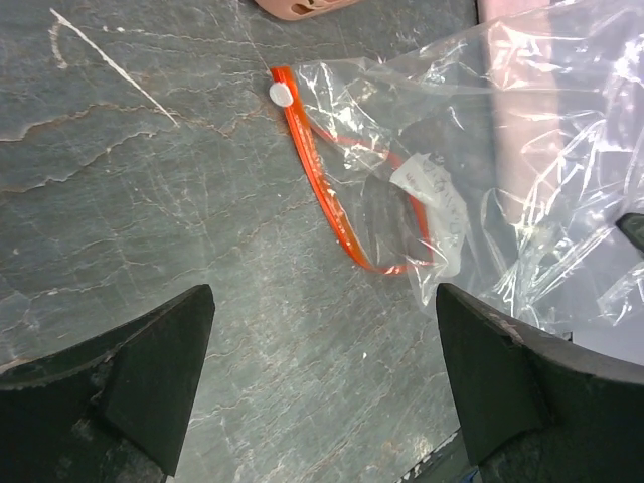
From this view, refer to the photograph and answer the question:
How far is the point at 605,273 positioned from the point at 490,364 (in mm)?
268

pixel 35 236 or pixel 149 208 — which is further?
pixel 149 208

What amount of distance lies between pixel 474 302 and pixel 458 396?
31mm

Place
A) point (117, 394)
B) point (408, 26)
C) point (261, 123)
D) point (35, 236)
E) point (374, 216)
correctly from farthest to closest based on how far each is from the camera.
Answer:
point (408, 26)
point (374, 216)
point (261, 123)
point (35, 236)
point (117, 394)

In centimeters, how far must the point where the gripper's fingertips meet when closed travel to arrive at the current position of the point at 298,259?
12.0

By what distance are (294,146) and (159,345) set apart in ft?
0.625

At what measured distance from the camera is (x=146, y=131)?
0.197 metres

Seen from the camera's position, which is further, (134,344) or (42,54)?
(42,54)

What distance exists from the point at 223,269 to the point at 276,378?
0.082 m

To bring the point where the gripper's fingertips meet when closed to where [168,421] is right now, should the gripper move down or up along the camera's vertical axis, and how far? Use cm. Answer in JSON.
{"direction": "down", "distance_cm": 3.0}

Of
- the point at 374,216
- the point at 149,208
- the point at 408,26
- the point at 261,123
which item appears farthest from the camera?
the point at 408,26

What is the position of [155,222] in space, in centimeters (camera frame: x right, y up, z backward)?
(-8.8, 0.9, -20.0)

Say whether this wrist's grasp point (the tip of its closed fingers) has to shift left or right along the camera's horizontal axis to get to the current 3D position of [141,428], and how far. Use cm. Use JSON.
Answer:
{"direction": "left", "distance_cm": 4.1}

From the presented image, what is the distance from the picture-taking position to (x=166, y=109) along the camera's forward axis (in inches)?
8.06

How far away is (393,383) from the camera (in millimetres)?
343

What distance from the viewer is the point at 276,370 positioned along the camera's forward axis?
9.98 inches

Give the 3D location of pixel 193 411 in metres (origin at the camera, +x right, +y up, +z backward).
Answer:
(-0.074, -0.093, -0.213)

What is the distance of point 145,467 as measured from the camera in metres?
0.093

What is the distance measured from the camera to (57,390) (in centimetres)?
6.3

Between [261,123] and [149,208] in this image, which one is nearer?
[149,208]

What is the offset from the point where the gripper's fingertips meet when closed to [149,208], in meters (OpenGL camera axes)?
(-0.088, 0.035, -0.049)

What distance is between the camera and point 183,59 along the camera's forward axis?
8.32 inches

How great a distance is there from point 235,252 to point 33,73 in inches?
4.93

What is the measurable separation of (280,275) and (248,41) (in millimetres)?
147

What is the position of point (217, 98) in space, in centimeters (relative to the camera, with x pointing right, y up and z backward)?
(-6.4, 8.3, -22.6)

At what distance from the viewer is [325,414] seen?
284mm

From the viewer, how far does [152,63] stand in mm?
200
